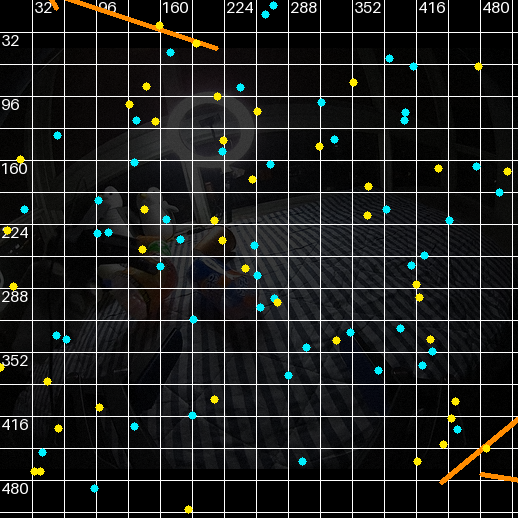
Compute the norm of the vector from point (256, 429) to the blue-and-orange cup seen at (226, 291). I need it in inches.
6.7
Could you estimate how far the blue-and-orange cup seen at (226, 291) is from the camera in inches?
10.1
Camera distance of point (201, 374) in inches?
8.5
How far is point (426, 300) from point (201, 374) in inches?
13.5
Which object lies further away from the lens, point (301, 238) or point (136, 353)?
point (301, 238)
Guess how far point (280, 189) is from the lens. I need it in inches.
30.9
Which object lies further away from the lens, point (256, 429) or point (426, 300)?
point (426, 300)
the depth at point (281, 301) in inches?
12.0
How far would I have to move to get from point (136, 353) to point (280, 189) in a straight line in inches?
30.2
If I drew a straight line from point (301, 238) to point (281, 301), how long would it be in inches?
8.8
